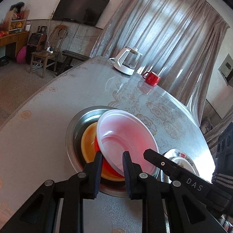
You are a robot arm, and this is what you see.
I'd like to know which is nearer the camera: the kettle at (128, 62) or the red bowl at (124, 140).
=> the red bowl
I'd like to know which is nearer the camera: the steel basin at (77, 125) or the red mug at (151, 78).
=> the steel basin
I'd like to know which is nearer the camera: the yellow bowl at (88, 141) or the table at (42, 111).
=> the yellow bowl
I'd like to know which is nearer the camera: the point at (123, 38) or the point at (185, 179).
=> the point at (185, 179)
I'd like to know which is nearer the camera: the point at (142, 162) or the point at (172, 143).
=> the point at (142, 162)
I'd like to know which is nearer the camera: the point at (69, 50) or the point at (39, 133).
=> the point at (39, 133)
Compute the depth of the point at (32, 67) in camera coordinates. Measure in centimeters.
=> 148.2 cm
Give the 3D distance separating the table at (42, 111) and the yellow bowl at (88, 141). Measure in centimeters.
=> 14.3 cm
